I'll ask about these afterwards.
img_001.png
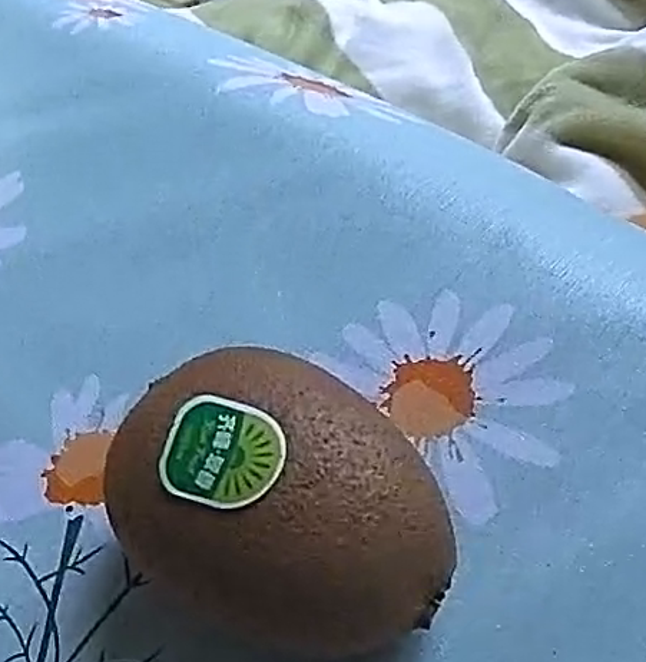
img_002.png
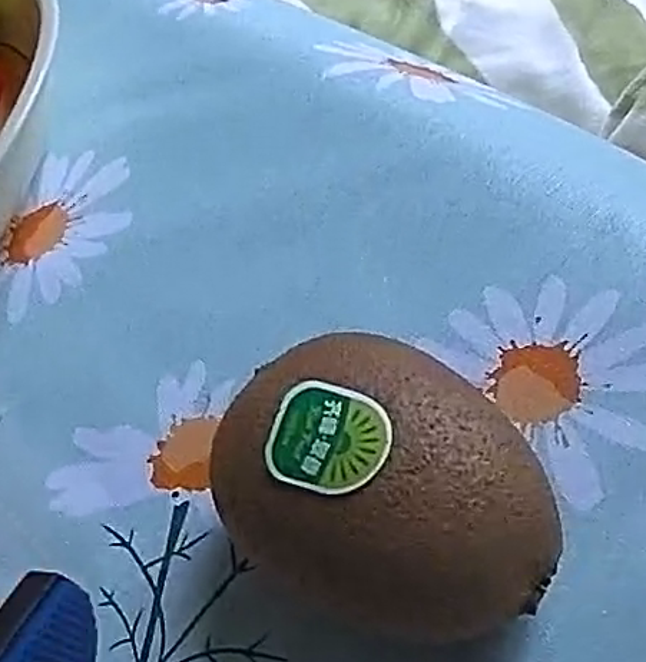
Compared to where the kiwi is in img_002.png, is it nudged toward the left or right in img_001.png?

Left

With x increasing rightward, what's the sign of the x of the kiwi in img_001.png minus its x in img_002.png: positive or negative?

Negative

